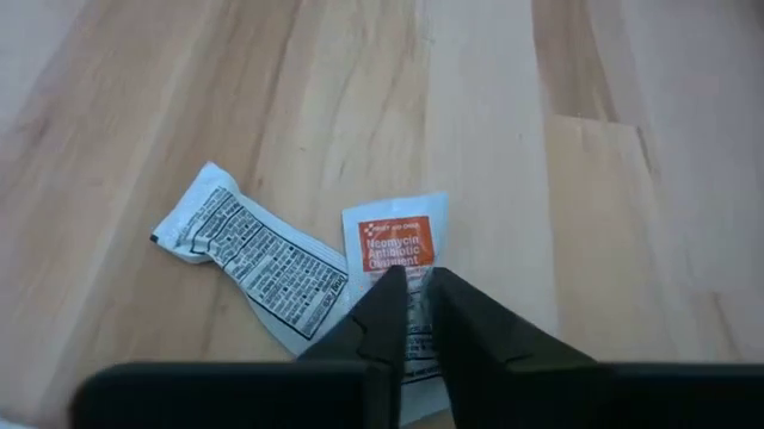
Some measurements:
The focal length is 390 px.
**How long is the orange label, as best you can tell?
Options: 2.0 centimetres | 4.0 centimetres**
2.0 centimetres

